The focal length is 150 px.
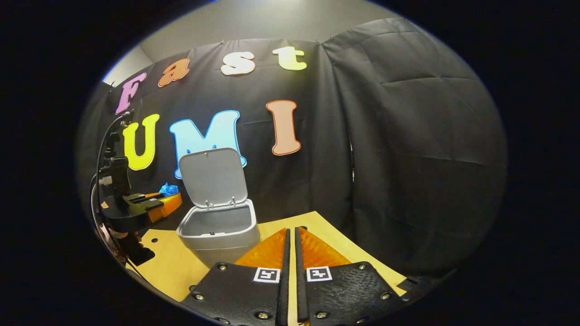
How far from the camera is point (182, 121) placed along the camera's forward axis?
0.491m

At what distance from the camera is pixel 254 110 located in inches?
23.54

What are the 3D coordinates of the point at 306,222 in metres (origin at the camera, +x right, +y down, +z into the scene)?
(0.078, 0.328, 0.716)

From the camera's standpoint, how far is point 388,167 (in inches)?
20.11

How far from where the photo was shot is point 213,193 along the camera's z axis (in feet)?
1.295

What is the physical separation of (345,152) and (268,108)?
1.491ft

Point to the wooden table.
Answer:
(172, 262)

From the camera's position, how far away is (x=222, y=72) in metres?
0.528

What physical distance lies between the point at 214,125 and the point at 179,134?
0.587 ft

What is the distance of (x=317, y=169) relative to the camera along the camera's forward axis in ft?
2.531

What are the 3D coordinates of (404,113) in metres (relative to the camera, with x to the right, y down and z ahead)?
(0.428, -0.229, 0.384)

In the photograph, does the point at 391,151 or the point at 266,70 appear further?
the point at 266,70

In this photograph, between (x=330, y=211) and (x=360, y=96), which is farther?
(x=330, y=211)

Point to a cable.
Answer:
(97,176)

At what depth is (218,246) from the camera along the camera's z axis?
238mm

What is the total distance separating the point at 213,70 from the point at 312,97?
57.5 centimetres

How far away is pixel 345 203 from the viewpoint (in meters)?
0.771

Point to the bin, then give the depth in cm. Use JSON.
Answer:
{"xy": [217, 228], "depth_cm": 41.9}

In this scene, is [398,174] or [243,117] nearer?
[398,174]

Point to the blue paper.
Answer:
[168, 189]

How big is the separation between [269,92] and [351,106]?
404mm
